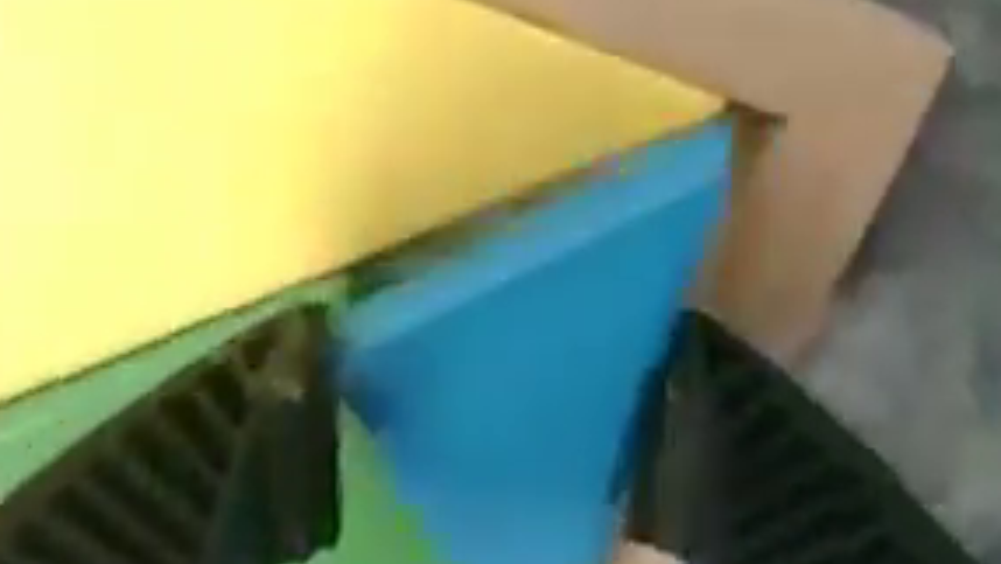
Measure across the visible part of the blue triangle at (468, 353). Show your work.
Actual size ≈ 2.4 cm
Opposite edges: (341, 312), (641, 410)
Size in pixels = √((641 - 341)² + (410 - 312)²) = 316 px
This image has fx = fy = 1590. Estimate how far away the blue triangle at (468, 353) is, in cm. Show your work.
Distance = focal length × actual size / size in pixels = 1590 × 2.4 / 316 = 12.1 cm
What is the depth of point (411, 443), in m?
0.12
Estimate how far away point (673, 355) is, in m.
0.12
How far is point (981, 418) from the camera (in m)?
0.14
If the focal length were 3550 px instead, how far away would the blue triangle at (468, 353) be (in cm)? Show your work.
Distance = focal length × actual size / size in pixels = 3550 × 2.4 / 316 = 27.0 cm
